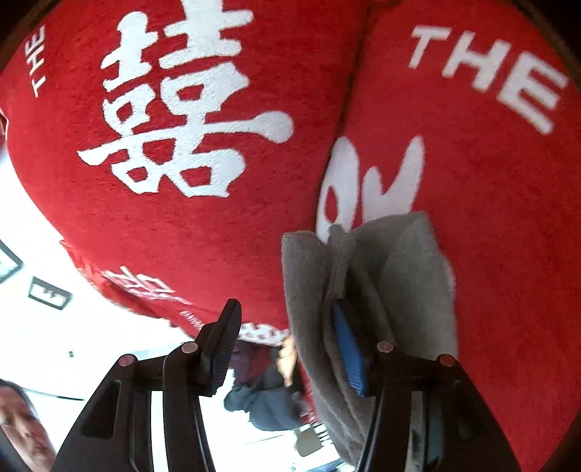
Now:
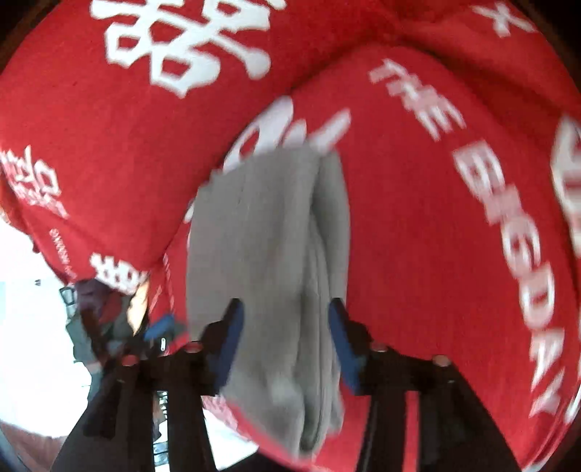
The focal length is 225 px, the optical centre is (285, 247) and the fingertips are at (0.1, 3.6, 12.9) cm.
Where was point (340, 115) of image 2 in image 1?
[412, 144]
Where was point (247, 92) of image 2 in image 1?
[289, 158]
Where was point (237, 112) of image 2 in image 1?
[295, 183]
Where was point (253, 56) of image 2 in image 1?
[263, 121]
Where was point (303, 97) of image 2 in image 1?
[356, 132]
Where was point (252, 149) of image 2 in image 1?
[336, 209]
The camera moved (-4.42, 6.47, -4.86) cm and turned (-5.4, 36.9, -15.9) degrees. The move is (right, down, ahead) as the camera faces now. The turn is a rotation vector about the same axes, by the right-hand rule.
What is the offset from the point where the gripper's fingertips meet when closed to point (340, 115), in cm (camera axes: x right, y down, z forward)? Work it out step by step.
In image 1: (412, 144)
Lens distortion: too large to triangulate
Depth by eye ≈ 17.8 cm
Right of the camera ≈ 5.1 cm
Down from the camera ≈ -12.3 cm
Offset = (right, down, depth) - fingertips = (5.1, -12.3, 17.8) - (0.1, 3.6, 12.9) = (5.0, -15.9, 4.9) cm
Would the fingertips close on that exact spot? no
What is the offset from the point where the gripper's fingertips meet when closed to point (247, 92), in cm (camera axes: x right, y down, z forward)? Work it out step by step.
In image 1: (289, 158)
Lens distortion: too large to triangulate
Depth by eye ≈ 21.2 cm
Right of the camera ≈ -4.4 cm
Down from the camera ≈ -18.1 cm
Offset = (right, down, depth) - fingertips = (-4.4, -18.1, 21.2) - (0.1, 3.6, 12.9) = (-4.5, -21.7, 8.3) cm
Would the fingertips close on that exact spot? no
